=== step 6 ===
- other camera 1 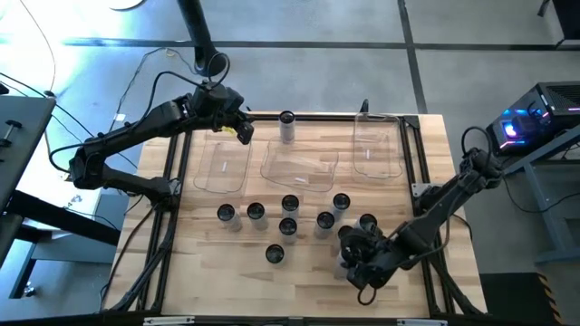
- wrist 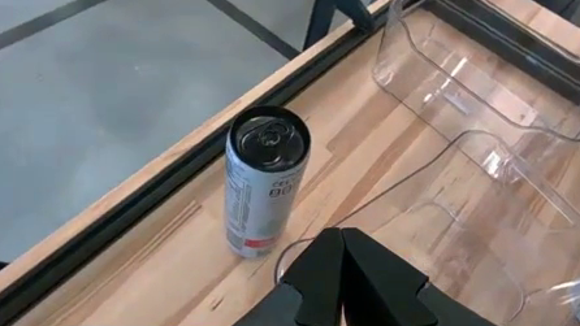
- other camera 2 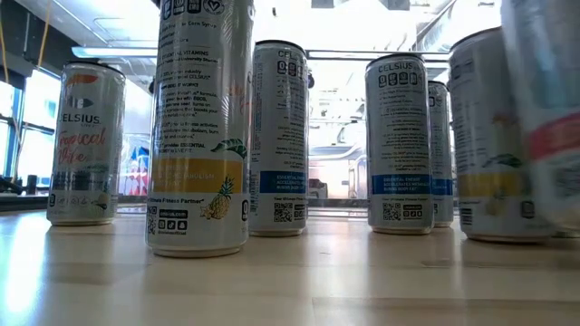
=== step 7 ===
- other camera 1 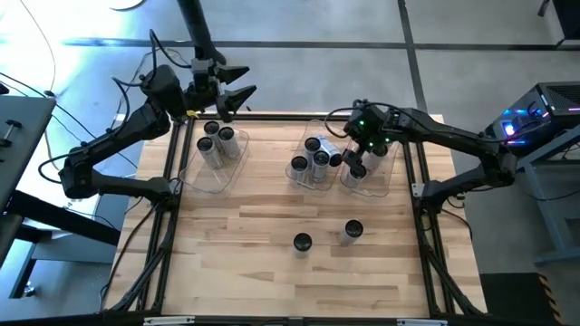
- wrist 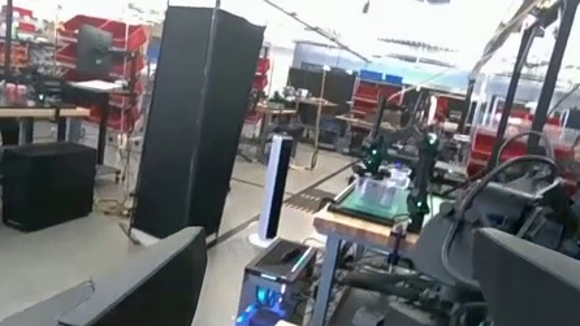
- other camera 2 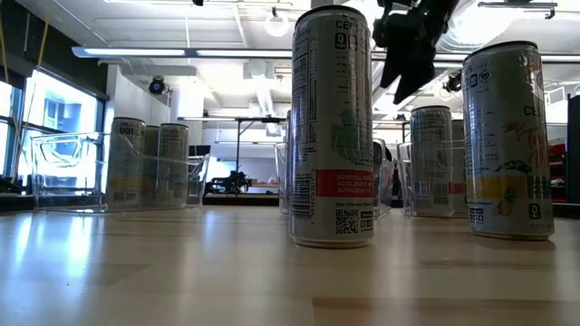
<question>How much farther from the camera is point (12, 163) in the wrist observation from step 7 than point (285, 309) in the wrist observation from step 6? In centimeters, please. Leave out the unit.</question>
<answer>291.2</answer>
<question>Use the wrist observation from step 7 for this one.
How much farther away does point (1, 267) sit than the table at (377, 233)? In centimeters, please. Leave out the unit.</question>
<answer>85.4</answer>
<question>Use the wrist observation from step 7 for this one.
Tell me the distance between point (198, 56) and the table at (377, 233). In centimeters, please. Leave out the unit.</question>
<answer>188.4</answer>
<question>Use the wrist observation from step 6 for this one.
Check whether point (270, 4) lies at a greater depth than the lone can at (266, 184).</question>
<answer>Yes.</answer>
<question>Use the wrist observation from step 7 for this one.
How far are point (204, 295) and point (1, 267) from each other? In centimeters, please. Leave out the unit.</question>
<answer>118.6</answer>
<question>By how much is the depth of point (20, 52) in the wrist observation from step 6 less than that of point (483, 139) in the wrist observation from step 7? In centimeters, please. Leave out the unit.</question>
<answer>169.4</answer>
